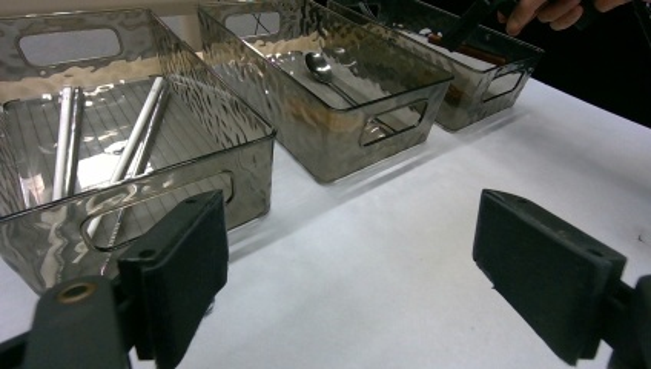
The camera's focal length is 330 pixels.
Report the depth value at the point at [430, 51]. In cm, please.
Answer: That's 36.6 centimeters.
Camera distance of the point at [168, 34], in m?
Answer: Looks like 0.321 meters.
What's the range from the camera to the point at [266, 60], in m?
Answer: About 0.292 meters.
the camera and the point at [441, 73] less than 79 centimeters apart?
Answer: Yes.
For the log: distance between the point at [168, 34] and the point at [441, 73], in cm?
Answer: Just about 26.9 centimeters.
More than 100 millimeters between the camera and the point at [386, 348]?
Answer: Yes.
